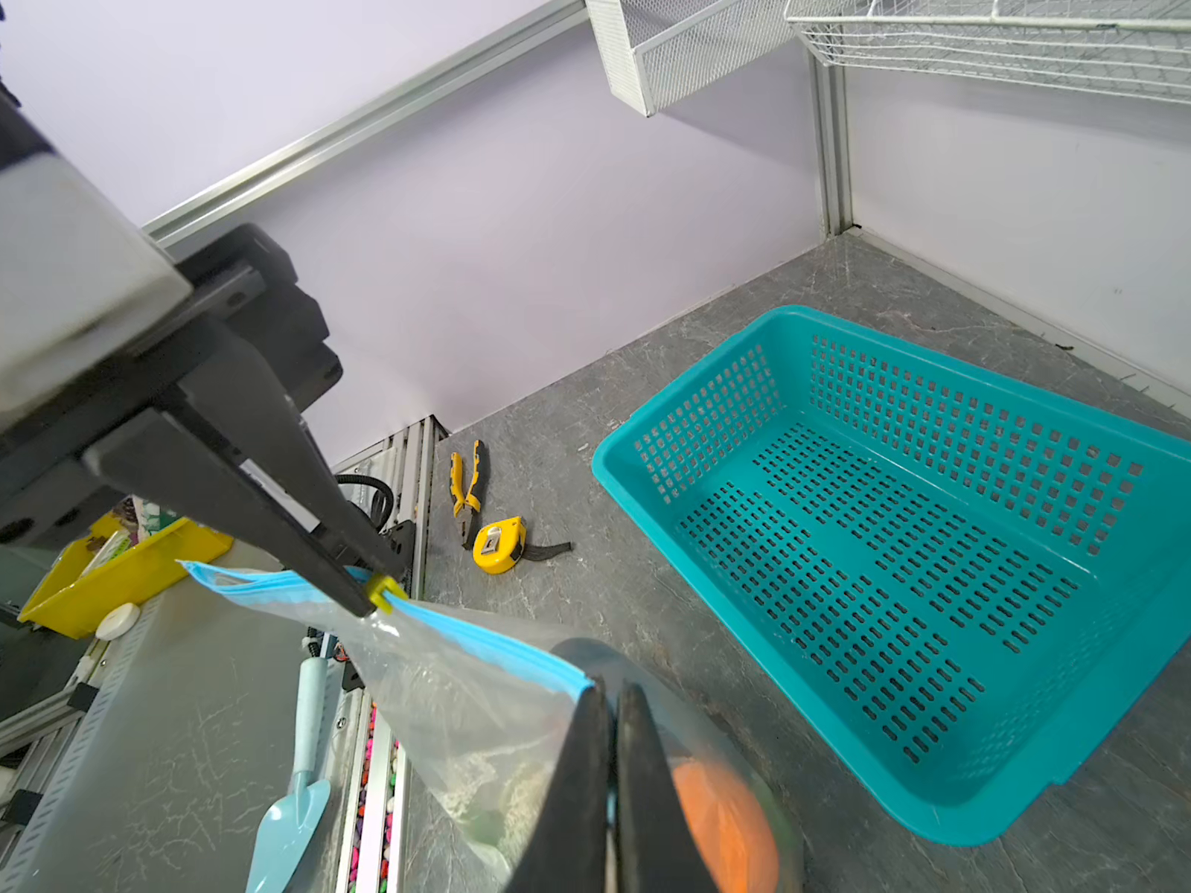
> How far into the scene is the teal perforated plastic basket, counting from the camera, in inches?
15.6 inches
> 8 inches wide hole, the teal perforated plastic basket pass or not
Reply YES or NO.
NO
